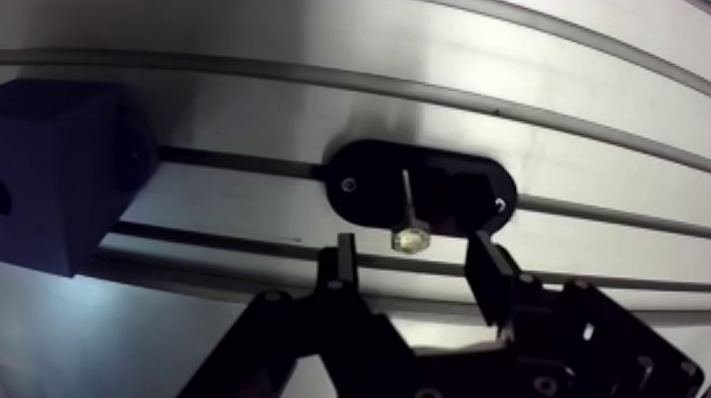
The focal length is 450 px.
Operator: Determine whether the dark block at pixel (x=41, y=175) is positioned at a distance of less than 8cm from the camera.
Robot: No.
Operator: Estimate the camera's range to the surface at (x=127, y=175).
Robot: 21.2cm.
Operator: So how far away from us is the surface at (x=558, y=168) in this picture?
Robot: 23.5cm.
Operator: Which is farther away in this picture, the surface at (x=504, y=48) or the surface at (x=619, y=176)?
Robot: The surface at (x=619, y=176).
